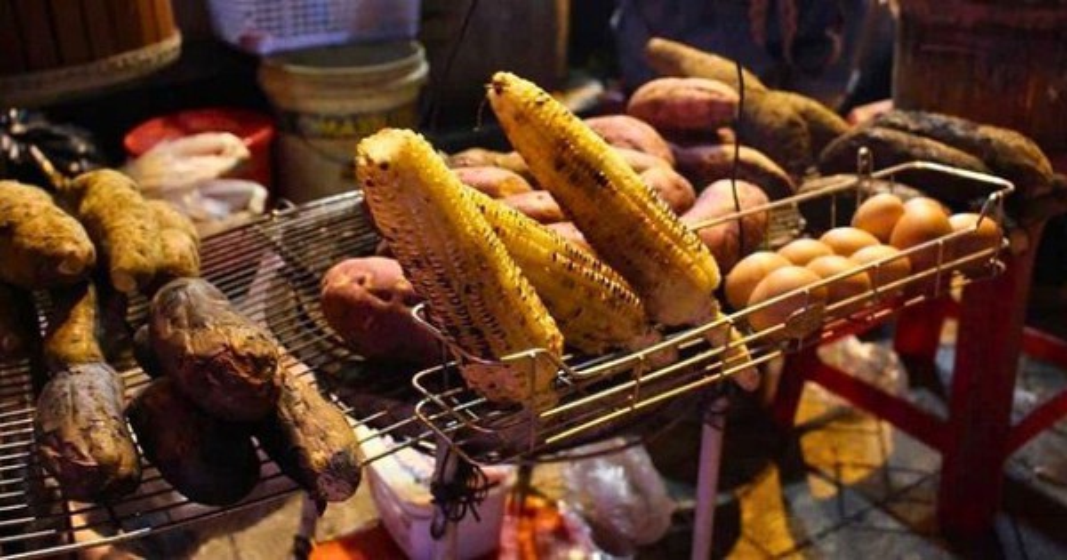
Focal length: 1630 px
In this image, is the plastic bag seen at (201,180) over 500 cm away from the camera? No.
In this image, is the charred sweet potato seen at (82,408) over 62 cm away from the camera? Yes.
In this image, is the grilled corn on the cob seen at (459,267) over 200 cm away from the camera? No.
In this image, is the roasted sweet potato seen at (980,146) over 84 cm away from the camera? Yes.
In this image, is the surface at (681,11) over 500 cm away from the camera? No.
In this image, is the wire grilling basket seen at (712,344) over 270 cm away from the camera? No.
